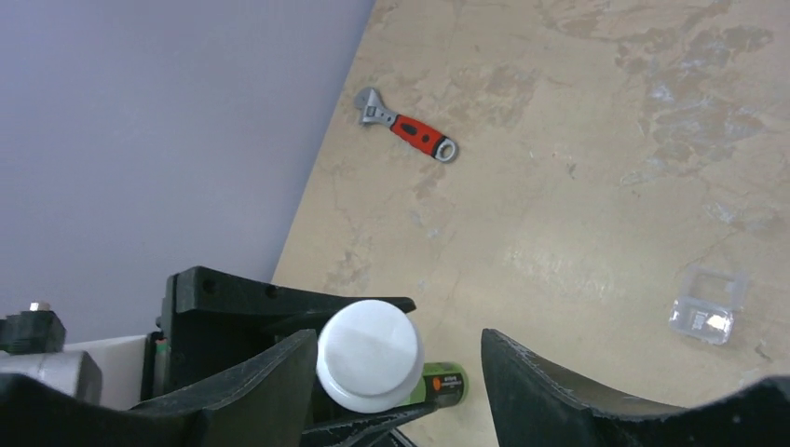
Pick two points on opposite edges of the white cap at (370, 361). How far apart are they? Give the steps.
Real size ≈ 4.5 cm
Edges: (370, 300), (370, 413)
Apparent size = 413 - 300 = 113 px
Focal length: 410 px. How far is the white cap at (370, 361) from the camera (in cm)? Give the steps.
Depth = focal length × real size / apparent size = 410 × 4.5 / 113 = 16.3 cm
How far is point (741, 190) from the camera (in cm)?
34.1
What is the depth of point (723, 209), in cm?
34.6
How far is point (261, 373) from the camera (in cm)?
9.1
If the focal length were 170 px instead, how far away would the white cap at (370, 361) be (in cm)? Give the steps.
Depth = focal length × real size / apparent size = 170 × 4.5 / 113 = 6.8 cm
